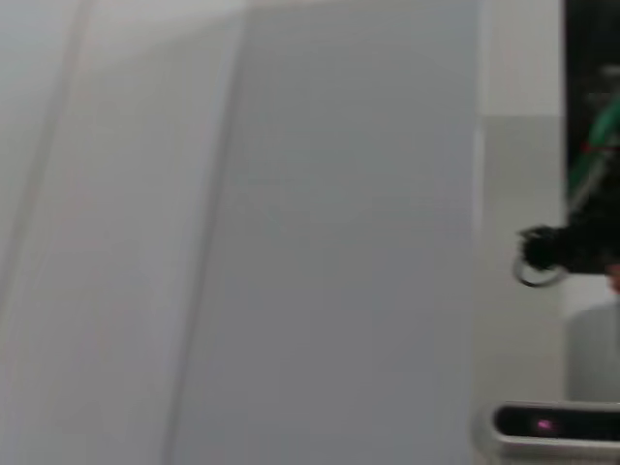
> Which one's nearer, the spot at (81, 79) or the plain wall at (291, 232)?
spot at (81, 79)
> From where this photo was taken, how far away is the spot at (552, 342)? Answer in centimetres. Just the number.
179.3
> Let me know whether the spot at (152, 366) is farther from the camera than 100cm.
No.
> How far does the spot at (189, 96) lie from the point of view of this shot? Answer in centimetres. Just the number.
75.1
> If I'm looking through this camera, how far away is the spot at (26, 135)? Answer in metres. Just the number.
0.453
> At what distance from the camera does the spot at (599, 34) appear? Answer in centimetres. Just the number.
429.8
